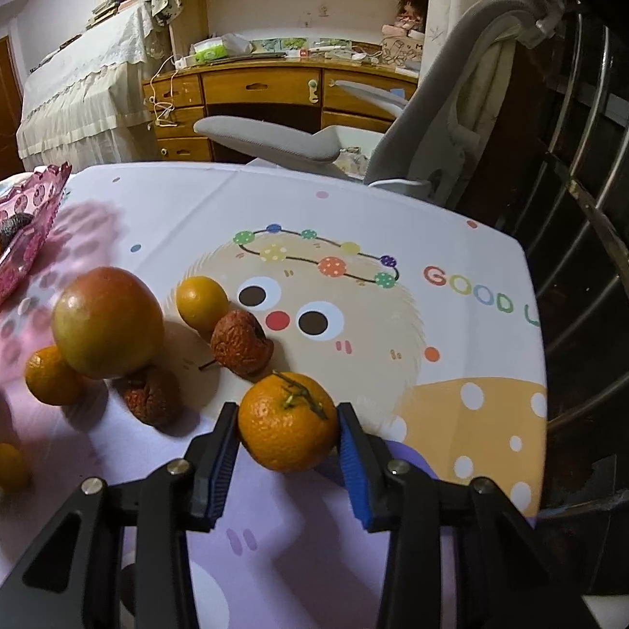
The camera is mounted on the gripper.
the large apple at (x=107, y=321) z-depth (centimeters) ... 11.6
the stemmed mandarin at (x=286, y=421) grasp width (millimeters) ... 37
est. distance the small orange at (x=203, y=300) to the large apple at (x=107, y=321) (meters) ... 0.057
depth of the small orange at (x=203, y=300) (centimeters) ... 15.9
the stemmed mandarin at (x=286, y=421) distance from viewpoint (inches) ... 3.9
